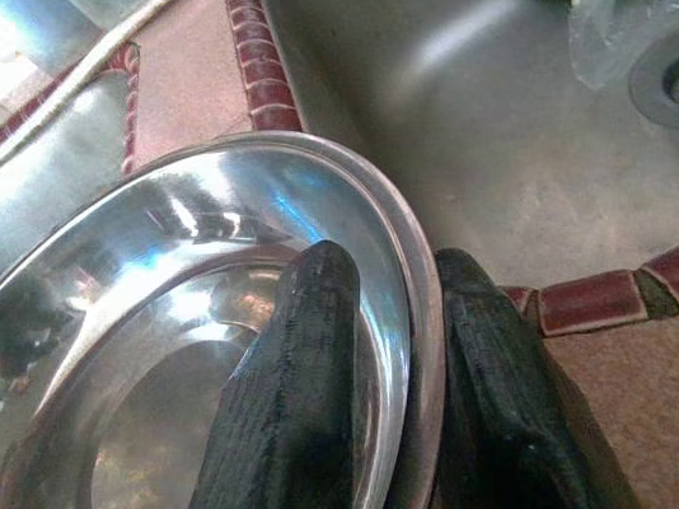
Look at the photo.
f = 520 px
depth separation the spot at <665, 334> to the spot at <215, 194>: 0.062m
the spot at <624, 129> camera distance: 0.302m
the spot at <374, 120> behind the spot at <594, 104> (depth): 0.059m
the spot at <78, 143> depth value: 0.371m
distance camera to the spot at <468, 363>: 0.068m
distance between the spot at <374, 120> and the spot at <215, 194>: 0.242m
